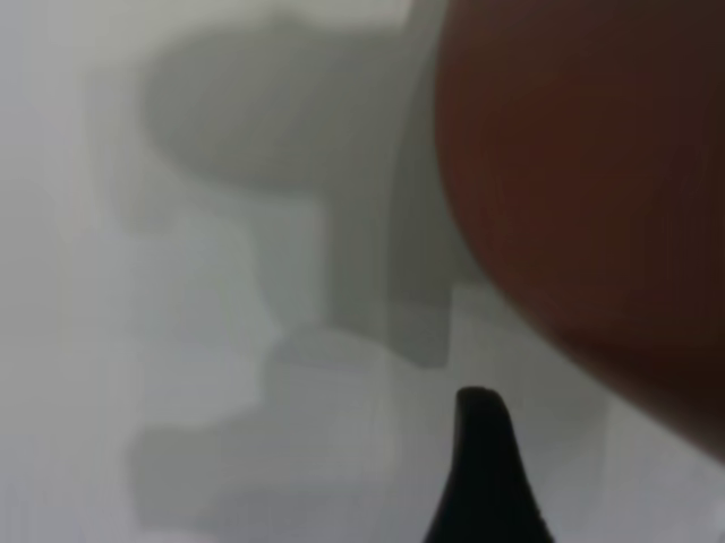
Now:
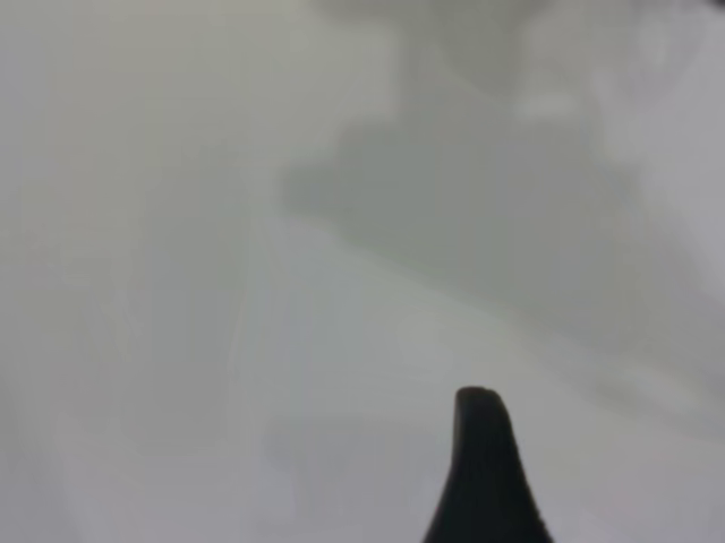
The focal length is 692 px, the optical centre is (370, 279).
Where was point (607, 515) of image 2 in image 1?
out of view
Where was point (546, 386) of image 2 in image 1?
out of view
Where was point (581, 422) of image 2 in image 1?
out of view
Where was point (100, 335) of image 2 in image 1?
out of view
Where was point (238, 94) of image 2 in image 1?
out of view
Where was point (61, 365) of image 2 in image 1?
out of view
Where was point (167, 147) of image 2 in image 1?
out of view
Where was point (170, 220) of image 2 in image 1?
out of view
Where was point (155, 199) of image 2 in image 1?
out of view
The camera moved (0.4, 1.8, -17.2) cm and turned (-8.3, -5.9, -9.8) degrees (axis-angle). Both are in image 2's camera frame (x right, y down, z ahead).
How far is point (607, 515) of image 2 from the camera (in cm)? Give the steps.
Match in image 1: out of view, so can't triangulate
Estimated depth: about 37.8 cm
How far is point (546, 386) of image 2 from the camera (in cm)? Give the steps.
Match in image 1: out of view, so can't triangulate
Estimated depth: about 34.6 cm
